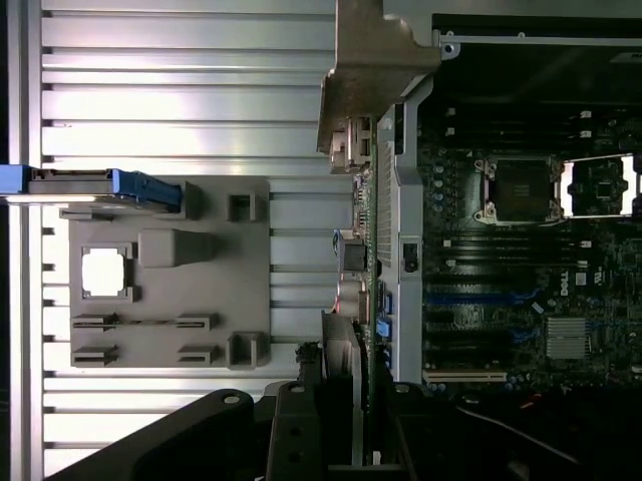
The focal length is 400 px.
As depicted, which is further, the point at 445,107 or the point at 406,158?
the point at 445,107

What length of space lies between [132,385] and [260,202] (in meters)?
0.250

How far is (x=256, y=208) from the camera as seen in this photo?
0.398m

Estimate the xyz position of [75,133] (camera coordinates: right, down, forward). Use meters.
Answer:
(-0.272, -0.124, 0.435)

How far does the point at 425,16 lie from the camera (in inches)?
10.54

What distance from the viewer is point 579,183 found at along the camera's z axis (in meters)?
0.422

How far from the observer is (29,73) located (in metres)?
0.433

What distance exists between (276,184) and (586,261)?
0.344 m

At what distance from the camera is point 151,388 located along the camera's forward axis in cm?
44.0

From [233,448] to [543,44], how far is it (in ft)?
1.031

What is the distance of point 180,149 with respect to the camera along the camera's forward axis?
43.5cm

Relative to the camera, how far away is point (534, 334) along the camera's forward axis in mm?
422

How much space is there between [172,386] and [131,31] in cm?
39.8

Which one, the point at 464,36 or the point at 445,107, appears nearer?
the point at 464,36

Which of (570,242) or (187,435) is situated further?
(570,242)

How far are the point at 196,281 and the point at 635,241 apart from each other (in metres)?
0.481

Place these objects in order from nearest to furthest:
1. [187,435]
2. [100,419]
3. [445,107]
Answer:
[187,435] < [445,107] < [100,419]

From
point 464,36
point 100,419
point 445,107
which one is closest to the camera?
point 464,36

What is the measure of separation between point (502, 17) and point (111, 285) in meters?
0.424

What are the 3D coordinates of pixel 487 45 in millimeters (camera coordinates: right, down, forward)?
(117, -140, 274)

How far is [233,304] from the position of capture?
0.432 metres

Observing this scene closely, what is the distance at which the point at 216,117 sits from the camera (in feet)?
1.426

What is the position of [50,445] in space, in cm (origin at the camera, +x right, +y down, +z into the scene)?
(-30.6, 22.7, 44.3)
